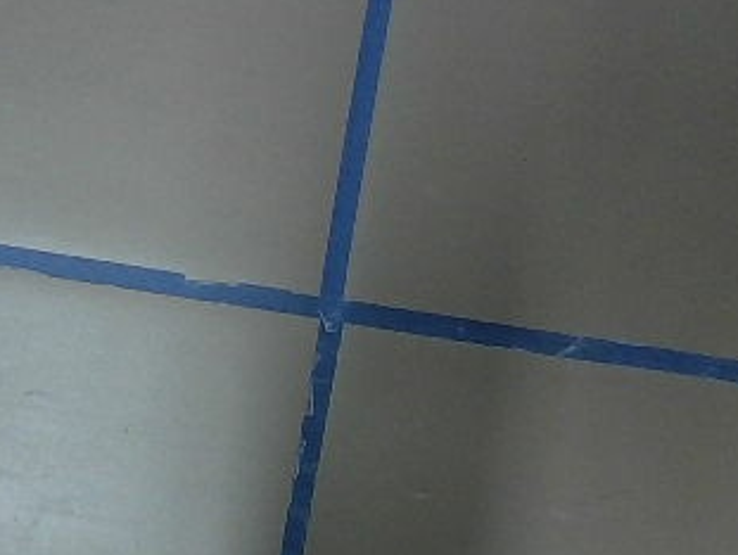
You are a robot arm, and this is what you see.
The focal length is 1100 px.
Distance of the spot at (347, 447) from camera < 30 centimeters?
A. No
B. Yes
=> A. No
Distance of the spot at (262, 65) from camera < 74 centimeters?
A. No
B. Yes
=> B. Yes
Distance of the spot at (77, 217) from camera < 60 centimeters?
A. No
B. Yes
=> B. Yes
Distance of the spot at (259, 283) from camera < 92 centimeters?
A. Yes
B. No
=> A. Yes
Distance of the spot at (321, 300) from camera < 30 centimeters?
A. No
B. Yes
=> A. No
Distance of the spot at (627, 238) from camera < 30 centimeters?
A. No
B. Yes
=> A. No
